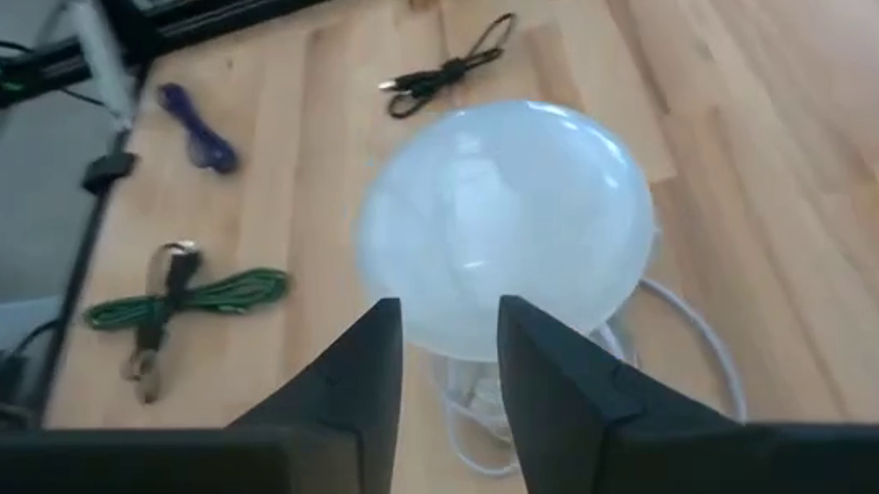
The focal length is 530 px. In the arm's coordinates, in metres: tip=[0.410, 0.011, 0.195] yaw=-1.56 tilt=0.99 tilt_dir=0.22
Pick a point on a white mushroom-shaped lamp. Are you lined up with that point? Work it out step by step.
White mushroom-shaped lamp: at (506, 225)
Going straight down, the gripper lands at: (540, 479)
Offset right in the picture ≈ 0.010 m (measured parallel to the ground, though from here the point appears left of the landing spot)
Offset up in the picture ≈ 0.042 m
Picture right, in the arm's axes = (cos(yaw), sin(yaw)) = (cos(-1.56), sin(-1.56)) = (0.011, -1.000)
Picture up, in the arm's axes = (-sin(yaw), cos(yaw)) = (1.000, 0.011)
Move = offset right × picture right + offset up × picture up = 0.010 × (0.011, -1.000) + 0.042 × (1.000, 0.011) = (0.042, -0.010) m
New position = tip + move = (0.410, 0.011) + (0.042, -0.010) = (0.452, 0.001) m
Length of the move = √(0.042² + (-0.010)²) = 0.043 m
Lined up (within 0.02 m)? 0.043 ≥ 0.02, so no
